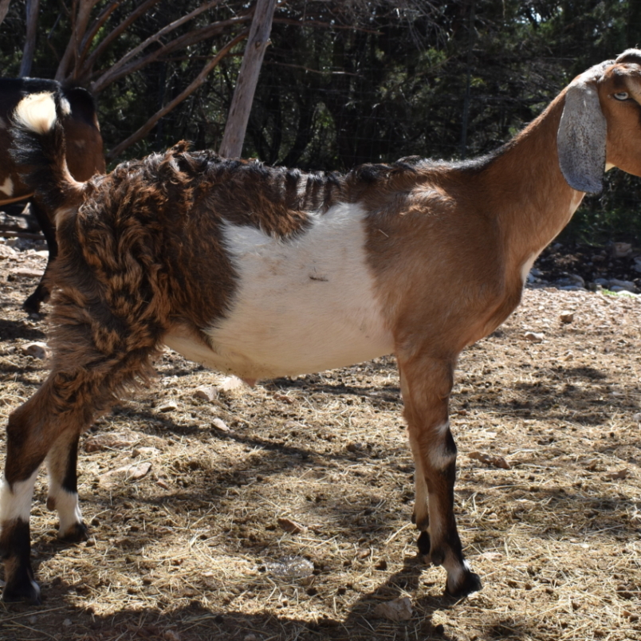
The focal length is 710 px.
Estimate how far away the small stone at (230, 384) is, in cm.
504.7
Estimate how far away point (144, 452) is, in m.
3.990
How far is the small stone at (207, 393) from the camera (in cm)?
480.1
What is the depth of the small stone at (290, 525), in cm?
337.3
